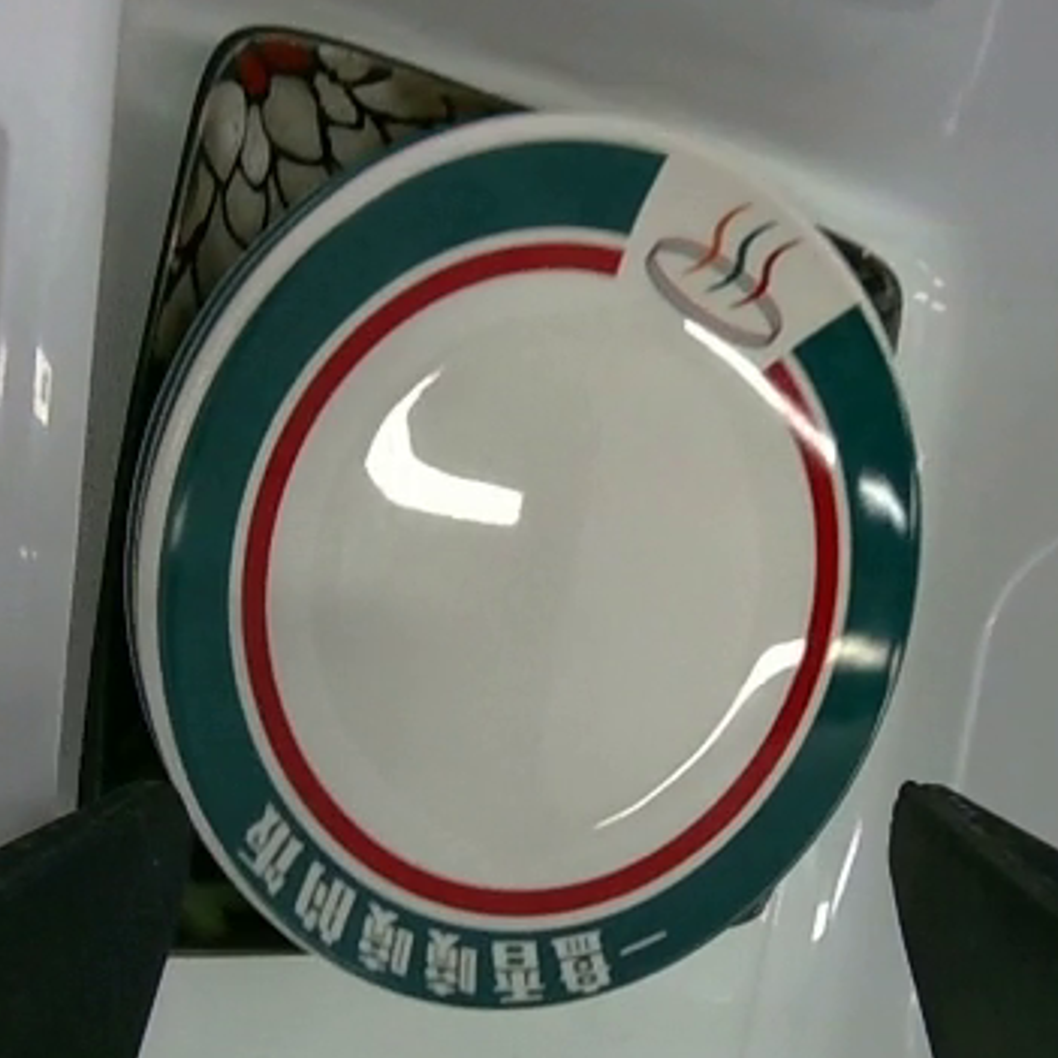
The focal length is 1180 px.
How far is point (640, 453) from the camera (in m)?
0.271
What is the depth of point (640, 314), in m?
0.261
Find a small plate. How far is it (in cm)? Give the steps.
Location: (529, 547)
Edge pixels: (525, 116), (525, 1005)
Span in the image = 1005 − 116 = 889 px
Physical span ≈ 19.1 cm
Distance from the camera = focal length × physical span / span in the image = 1180 × 19.1 / 889 = 25.4 cm
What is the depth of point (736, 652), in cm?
29.4
